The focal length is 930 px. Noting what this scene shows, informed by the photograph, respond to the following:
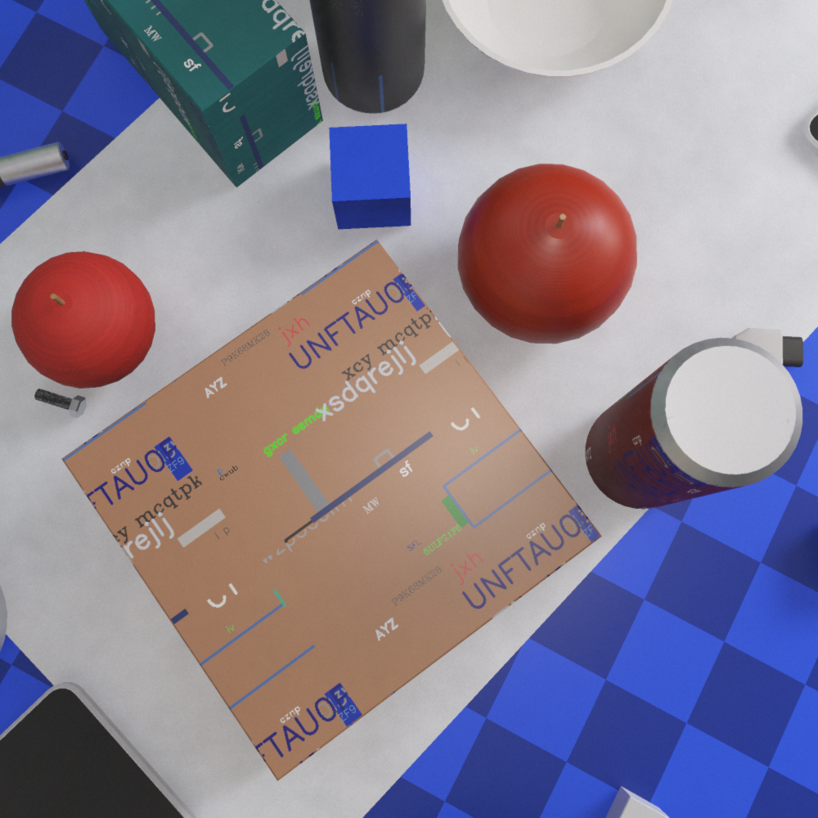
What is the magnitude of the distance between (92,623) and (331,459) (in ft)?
0.490

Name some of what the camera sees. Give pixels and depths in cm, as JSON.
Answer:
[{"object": "bolt", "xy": [63, 402], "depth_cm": 45.2}, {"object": "can", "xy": [697, 426], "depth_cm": 32.0}]

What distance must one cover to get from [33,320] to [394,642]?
0.210 m

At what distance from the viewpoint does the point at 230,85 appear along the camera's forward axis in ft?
1.306

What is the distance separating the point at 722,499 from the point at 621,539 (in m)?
0.053

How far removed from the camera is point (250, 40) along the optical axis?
0.402 metres

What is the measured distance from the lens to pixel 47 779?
0.422 meters

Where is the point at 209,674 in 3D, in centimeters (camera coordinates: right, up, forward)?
(-8.2, -10.9, 38.1)

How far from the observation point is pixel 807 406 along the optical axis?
1.502 feet

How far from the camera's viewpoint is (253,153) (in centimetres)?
45.9

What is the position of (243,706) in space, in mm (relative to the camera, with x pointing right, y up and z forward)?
(-67, -121, 379)

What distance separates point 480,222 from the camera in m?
0.408

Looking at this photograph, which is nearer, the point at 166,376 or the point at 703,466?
the point at 703,466

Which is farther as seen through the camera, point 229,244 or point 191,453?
point 229,244

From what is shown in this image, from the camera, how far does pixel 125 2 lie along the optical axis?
1.328ft

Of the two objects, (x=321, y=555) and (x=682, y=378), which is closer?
(x=682, y=378)

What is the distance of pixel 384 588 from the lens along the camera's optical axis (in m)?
0.387

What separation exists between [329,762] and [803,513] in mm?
255
